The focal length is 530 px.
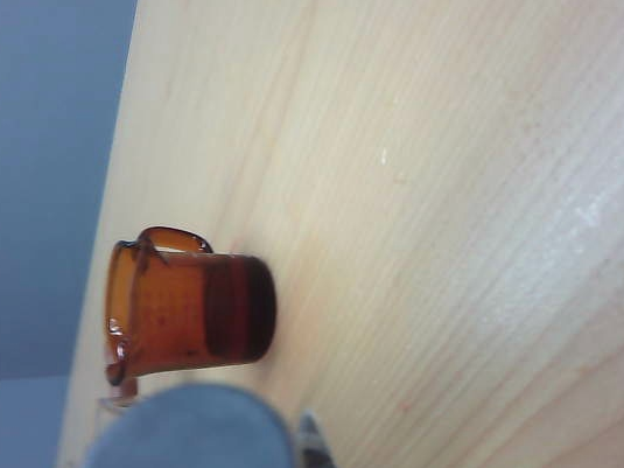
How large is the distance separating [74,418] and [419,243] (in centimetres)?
80.6

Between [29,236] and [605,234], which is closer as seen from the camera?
[605,234]

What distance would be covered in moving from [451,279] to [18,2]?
64.81 inches

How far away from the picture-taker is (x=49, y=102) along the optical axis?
161.4 cm

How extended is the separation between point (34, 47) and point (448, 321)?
1.684 metres

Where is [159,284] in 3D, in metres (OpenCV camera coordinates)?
(-0.060, 0.020, 0.207)

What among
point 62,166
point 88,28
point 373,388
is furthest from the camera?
point 62,166

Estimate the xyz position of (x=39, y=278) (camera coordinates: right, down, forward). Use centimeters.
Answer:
(-104.4, 16.9, 203.4)

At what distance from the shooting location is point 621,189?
0.340 ft

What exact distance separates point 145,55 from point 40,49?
1245mm

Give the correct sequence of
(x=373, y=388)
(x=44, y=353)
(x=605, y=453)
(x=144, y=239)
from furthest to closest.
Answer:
(x=44, y=353) > (x=144, y=239) > (x=373, y=388) > (x=605, y=453)

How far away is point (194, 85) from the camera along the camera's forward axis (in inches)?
13.93

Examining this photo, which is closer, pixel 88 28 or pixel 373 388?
pixel 373 388

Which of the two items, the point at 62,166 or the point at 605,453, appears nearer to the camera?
the point at 605,453

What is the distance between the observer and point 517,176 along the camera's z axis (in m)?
0.125

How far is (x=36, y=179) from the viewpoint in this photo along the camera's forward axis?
1759 mm

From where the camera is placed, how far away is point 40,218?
73.40 inches

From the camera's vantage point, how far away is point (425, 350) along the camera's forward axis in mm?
149

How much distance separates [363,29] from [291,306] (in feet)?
0.363

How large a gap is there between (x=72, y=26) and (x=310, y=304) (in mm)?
1594

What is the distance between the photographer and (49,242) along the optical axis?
194.3 cm

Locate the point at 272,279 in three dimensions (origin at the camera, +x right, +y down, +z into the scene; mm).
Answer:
(-18, 20, 237)

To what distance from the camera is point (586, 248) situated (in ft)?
0.359
